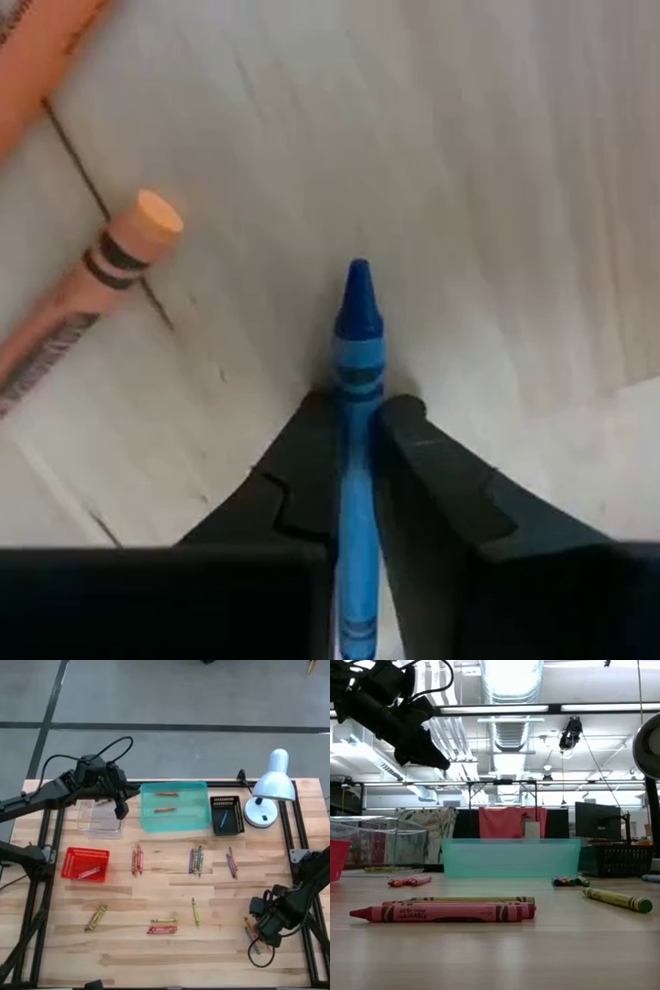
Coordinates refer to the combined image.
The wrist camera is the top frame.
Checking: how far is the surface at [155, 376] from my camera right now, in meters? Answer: around 0.085 meters
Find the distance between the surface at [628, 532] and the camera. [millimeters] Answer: around 112 millimeters
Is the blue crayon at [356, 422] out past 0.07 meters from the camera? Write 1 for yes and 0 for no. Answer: 1
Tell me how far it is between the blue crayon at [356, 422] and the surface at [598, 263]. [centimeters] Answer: around 4.2 centimeters
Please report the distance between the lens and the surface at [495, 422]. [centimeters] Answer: around 9.8 centimeters
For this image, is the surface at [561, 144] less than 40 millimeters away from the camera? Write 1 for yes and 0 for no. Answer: 0
